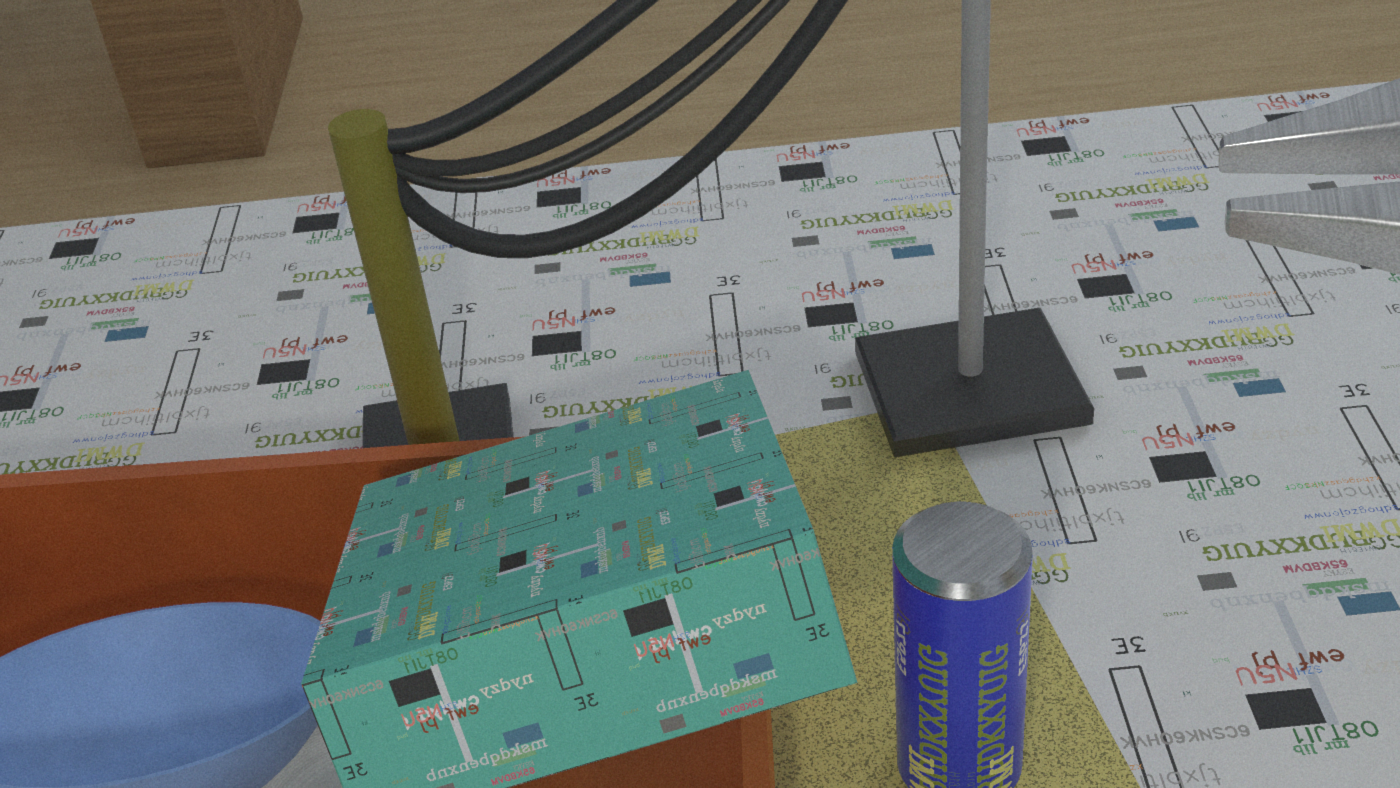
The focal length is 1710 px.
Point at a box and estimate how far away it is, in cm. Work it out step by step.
Position in the image: (573, 598)
Edge pixels: (303, 676), (810, 523)
Apparent span = √((810 − 303)² + (676 − 523)²) = 530 px
Real span ≈ 17.7 cm
Depth = focal length × real span / apparent span = 1710 × 17.7 / 530 = 57.1 cm
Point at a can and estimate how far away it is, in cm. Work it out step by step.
Position in the image: (961, 646)
Edge pixels: (894, 645), (1027, 645)
Apparent span = 1027 − 894 = 133 px
Real span ≈ 5.1 cm
Depth = focal length × real span / apparent span = 1710 × 5.1 / 133 = 65.6 cm
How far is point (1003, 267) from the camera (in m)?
1.018
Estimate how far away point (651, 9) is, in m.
3.113
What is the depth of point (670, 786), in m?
0.735
